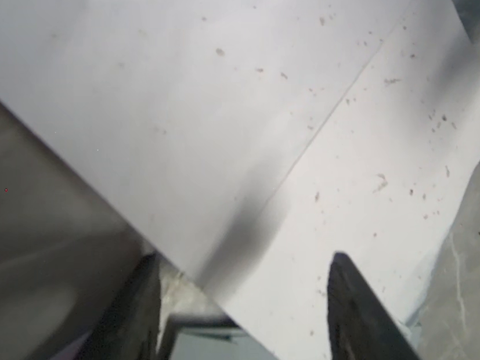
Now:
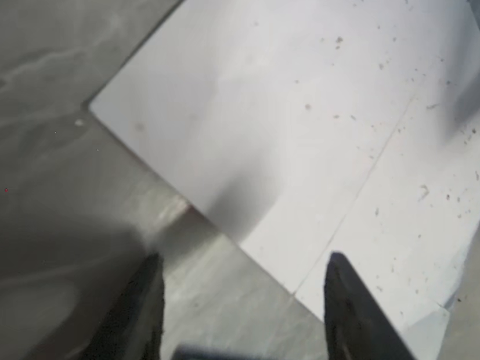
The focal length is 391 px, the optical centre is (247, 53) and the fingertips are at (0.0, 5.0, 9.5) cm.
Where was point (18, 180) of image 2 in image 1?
out of view
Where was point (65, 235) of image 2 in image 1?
[21, 223]
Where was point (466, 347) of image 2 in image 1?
out of view
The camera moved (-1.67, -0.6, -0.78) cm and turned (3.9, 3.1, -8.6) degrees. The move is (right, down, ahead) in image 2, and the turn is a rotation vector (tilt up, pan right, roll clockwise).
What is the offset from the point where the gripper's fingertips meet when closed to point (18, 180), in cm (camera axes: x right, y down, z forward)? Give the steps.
Same point in image 1: out of view, so can't triangulate
Depth by eye ≈ 7.8 cm
Right of the camera = (x − centre x) × depth ÷ focal length = (18 − 247) × 7.8 ÷ 391 = -4.6 cm
Down from the camera = (y − centre y) × depth ÷ focal length = (180 − 53) × 7.8 ÷ 391 = 2.5 cm
From the fingertips = (right, down, depth) − fingertips = (-4.6, 2.5, 7.8) − (0.0, 5.0, 9.5) = (-4.6, -2.5, -1.7) cm
Would the fingertips close on that exact spot? no
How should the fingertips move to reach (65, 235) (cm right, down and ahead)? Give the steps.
Same point in image 1: (21, 223)
Lens distortion: small
With the camera's turn undone = (21, 223) rotated by (-3.9, -3.1, 8.6) degrees = (-43, 222)
Disparity in x = -43 − 65 = -108 px
Pixels from centre = -43 − 247 = -290 px
Depth = (focal length × move right − pixels from centre × move ahead) ÷ disparity = (391 × (-1.67) − (-290) × (-0.78)) ÷ (-108) = (-652.97 − 226.2) ÷ (-108) = -879.17 ÷ (-108) = 8.1 cm
Right of the camera ≈ -3.8 cm
Down from the camera ≈ 3.5 cm
From the fingertips = (right, down, depth) − fingertips = (-3.8, 3.5, 8.1) − (0.0, 5.0, 9.5) = (-3.8, -1.5, -1.4) cm
Would the fingertips close on that exact spot? no
